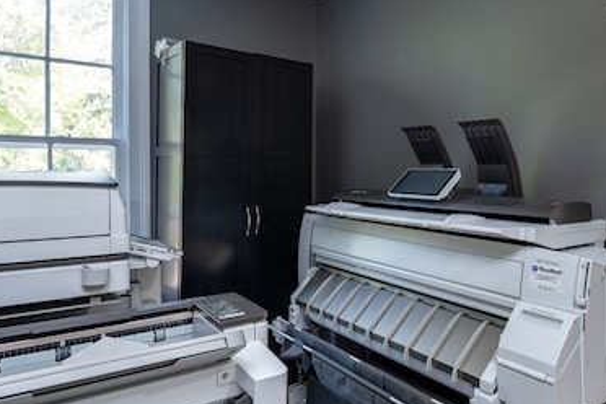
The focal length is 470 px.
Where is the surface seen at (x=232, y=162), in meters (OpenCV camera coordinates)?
(-0.42, -0.25, 2.86)

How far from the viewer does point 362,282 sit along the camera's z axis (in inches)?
93.2

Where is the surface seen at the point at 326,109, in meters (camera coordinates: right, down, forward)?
(0.19, -0.72, 3.61)

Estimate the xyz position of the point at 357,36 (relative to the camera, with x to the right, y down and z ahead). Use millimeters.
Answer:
(393, -1176, 3275)

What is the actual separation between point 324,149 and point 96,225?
7.45 ft

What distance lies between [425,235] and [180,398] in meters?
1.21

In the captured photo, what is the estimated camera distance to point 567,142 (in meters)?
2.01

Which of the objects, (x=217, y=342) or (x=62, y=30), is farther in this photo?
(x=62, y=30)

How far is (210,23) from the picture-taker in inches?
129

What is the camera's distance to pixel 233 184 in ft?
9.43

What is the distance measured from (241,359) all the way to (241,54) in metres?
2.17

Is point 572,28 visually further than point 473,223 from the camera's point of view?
Yes

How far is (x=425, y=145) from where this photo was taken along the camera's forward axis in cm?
236

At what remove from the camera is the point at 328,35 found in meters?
3.58

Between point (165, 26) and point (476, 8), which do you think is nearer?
point (476, 8)

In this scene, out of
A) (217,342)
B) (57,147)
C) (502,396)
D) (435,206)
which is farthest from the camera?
(57,147)

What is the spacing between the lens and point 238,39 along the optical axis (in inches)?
133

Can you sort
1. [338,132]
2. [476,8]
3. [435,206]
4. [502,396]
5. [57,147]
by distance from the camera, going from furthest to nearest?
1. [338,132]
2. [57,147]
3. [476,8]
4. [435,206]
5. [502,396]

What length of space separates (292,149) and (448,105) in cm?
104

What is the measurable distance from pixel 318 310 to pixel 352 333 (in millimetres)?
291

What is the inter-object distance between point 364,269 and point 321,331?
1.58 feet

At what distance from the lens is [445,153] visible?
2.34 metres

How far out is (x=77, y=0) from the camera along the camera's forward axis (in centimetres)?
290
